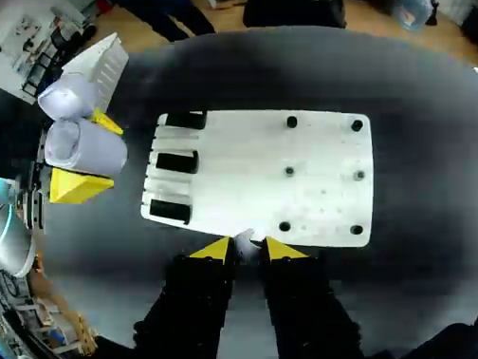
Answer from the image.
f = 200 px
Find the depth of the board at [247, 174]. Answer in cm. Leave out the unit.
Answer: 23.3
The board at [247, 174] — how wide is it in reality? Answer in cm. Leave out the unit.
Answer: 14.7
